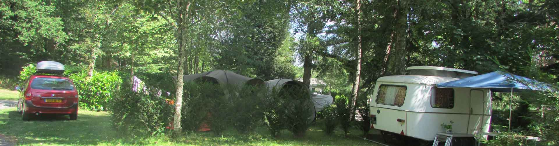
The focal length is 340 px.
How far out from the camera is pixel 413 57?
486 inches

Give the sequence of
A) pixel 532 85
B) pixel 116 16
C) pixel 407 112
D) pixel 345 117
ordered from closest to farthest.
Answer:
pixel 532 85 → pixel 407 112 → pixel 345 117 → pixel 116 16

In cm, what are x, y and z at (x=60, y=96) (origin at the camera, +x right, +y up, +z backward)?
(-654, -70, -1020)

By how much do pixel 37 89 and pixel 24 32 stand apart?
18349mm

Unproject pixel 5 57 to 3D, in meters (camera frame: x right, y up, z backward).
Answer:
(-23.75, 1.35, -29.55)

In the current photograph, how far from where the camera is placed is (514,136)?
470cm

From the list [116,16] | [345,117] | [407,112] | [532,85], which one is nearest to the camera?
[532,85]

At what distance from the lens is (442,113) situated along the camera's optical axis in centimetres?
789

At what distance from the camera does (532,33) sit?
30.0 feet

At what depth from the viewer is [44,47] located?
29.5 m

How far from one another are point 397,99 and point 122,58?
1028 inches

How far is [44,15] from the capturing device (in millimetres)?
24625

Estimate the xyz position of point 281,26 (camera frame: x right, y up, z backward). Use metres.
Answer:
(0.10, 2.83, -20.84)

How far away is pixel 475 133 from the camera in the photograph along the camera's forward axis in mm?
7883

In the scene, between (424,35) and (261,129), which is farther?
(424,35)

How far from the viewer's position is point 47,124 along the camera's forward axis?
377 inches

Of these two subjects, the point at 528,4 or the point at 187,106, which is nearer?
the point at 187,106

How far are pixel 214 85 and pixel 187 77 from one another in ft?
19.4

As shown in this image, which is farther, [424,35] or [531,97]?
[424,35]

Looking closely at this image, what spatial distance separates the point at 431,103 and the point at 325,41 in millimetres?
9528

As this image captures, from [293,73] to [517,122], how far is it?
1354 centimetres

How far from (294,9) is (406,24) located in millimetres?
6066

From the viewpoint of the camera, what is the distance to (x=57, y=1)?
25.5 m
